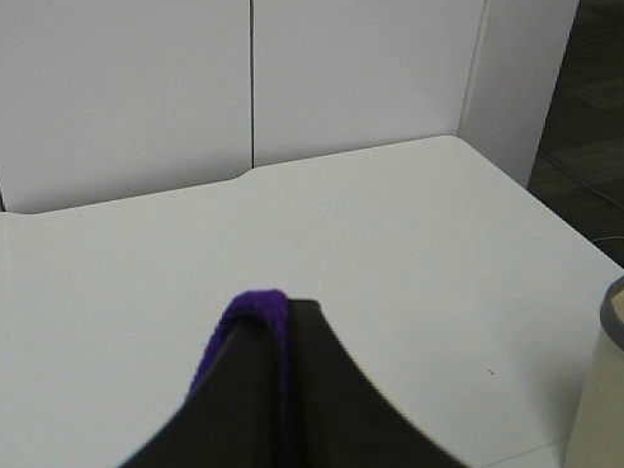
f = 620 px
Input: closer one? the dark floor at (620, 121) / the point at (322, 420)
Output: point at (322, 420)
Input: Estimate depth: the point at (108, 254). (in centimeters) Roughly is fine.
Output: 79
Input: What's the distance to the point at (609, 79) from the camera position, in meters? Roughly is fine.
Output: 2.40
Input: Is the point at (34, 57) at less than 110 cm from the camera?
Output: yes
